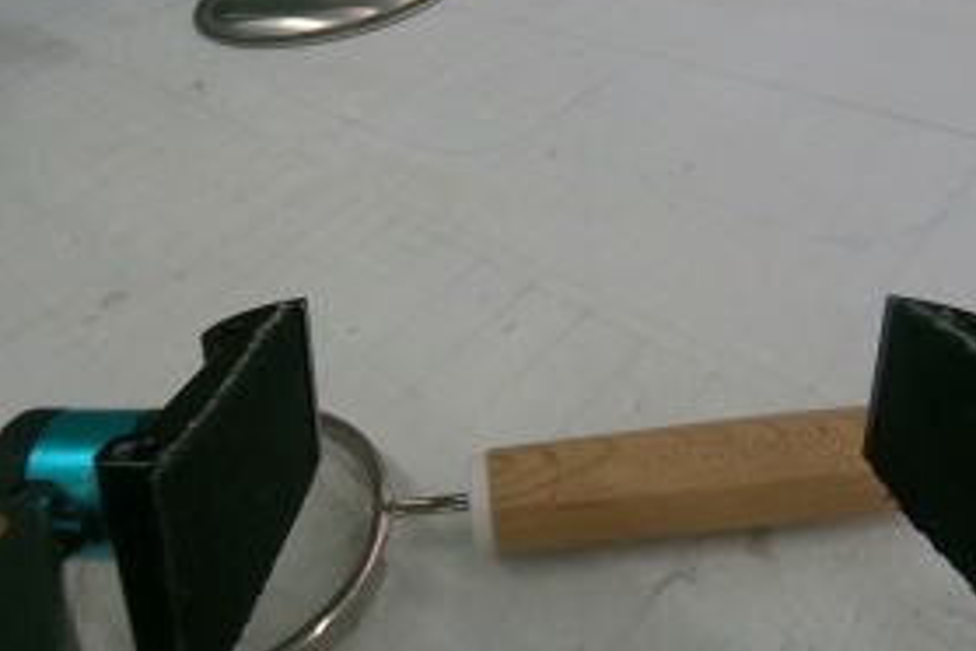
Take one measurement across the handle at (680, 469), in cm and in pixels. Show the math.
True span ≈ 2.1 cm
Opposite edges: (676, 429), (689, 536)
Apparent span = √((689 - 676)² + (536 - 429)²) = 108 px
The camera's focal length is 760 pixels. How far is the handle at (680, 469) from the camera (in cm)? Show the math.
Distance = focal length · true span / apparent span = 760 · 2.1 / 108 = 14.8 cm
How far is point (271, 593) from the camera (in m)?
0.155
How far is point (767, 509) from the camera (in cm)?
14.5
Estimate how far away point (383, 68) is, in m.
0.329
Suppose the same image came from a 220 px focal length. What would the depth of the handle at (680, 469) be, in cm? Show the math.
Distance = focal length · true span / apparent span = 220 · 2.1 / 108 = 4.3 cm
